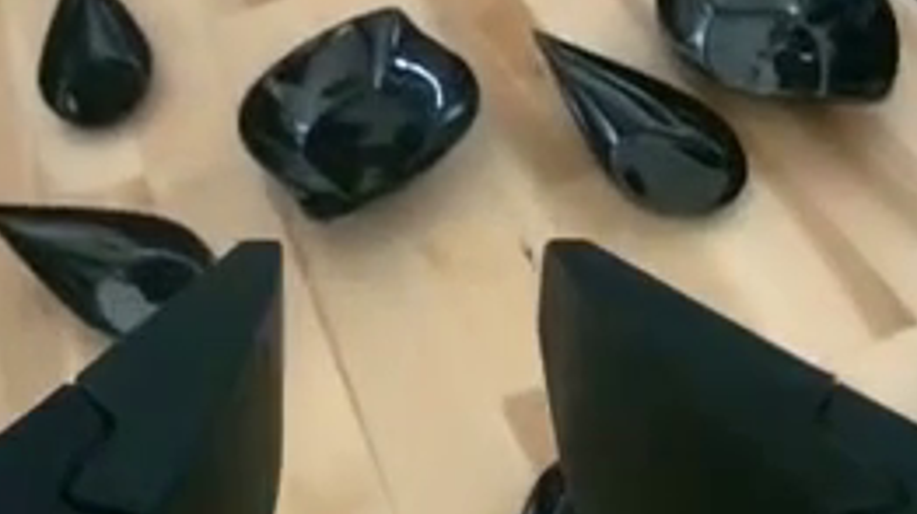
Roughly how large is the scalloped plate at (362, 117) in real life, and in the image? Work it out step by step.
True size ~ 8.1 cm
Edge pixels: (284, 184), (430, 38)
Size in pixels = sqrt((430 - 284)**2 + (184 - 38)**2) = 206 px
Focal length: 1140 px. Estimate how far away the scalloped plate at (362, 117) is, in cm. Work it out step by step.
Distance = focal length * true size / size in pixels = 1140 * 8.1 / 206 = 44.8 cm
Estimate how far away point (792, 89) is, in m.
0.409
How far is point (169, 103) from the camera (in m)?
0.481
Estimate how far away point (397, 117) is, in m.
0.416
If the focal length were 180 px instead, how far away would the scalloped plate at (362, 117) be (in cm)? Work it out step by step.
Distance = focal length * true size / size in pixels = 180 * 8.1 / 206 = 7.1 cm
